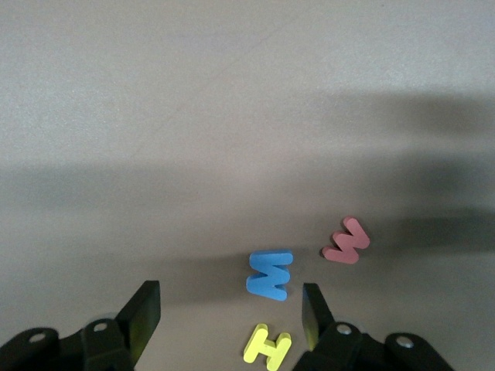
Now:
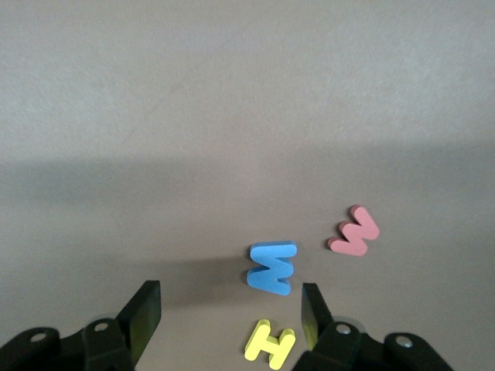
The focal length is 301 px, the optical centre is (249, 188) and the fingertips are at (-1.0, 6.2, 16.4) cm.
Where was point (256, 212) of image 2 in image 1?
[255, 222]
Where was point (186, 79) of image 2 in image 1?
[191, 99]
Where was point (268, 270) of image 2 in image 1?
[266, 277]
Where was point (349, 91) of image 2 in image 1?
[341, 111]
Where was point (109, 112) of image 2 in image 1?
[119, 129]
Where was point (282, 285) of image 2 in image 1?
[279, 291]
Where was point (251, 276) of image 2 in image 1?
[250, 282]
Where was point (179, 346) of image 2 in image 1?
[180, 349]
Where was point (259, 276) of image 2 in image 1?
[258, 282]
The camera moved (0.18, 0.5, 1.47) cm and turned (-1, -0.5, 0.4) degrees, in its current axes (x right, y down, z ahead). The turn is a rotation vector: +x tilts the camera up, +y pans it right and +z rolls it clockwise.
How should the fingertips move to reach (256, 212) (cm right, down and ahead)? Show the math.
Match in image 1: (255, 222)
Lens distortion: small
With the camera's turn undone = (255, 222) rotated by (1, 0.5, -0.4) degrees = (258, 217)
Disparity in y = 217 − 212 = 5 px, too small to triangulate
Estimated depth ≈ 20.8 cm
Right of the camera = (x − centre x) × depth / focal length = (256 − 249) × 20.8 / 301 = 0.5 cm
Down from the camera = (y − centre y) × depth / focal length = (212 − 188) × 20.8 / 301 = 1.7 cm
Offset = (right, down, depth) − fingertips = (0.5, 1.7, 20.8) − (-1.0, 6.2, 16.4) = (1.5, -4.5, 4.4) cm
Between the fingers? no
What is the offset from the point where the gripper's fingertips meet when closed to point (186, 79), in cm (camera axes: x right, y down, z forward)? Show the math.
Match in image 1: (191, 99)
Lens distortion: small
With the camera's turn undone = (191, 99) rotated by (1, 0.5, -0.4) degrees = (193, 94)
Disparity in y = 94 − 79 = 15 px
Pixels from centre = 94 − 188 = -94 px
Depth = (focal length × move down − pixels from centre × move ahead) / disparity = (301 × 0.5 − (-94) × 1.47) / 15 = (150.5 − (-138.18)) / 15 = 288.68 / 15 = 19.2 cm
Right of the camera = (x − centre x) × depth / focal length = (186 − 249) × 19.2 / 301 = -4.0 cm
Down from the camera = (y − centre y) × depth / focal length = (79 − 188) × 19.2 / 301 = -7.0 cm
Offset = (right, down, depth) − fingertips = (-4.0, -7.0, 19.2) − (-1.0, 6.2, 16.4) = (-3.0, -13.2, 2.8) cm
Between the fingers? no
